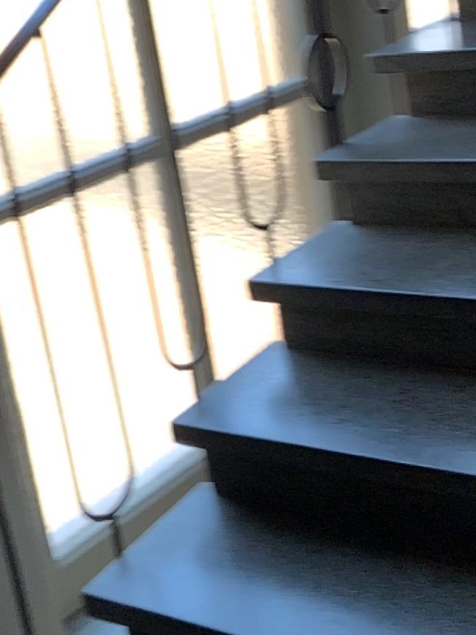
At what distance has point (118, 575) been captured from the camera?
2041 mm

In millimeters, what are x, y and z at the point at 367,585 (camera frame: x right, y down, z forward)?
(198, 415, 1914)

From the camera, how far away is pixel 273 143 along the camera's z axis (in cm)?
315

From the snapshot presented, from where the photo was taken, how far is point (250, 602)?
1.92m

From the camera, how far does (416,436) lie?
2.02 m

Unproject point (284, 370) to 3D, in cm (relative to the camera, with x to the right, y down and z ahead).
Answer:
(9, 10, 232)

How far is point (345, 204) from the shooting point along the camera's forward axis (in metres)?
2.59

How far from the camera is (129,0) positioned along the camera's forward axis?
214cm

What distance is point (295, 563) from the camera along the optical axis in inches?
78.8

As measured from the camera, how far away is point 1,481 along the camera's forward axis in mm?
2285

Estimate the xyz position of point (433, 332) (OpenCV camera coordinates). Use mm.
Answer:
(355, 24, 2209)

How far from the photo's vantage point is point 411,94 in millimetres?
2707
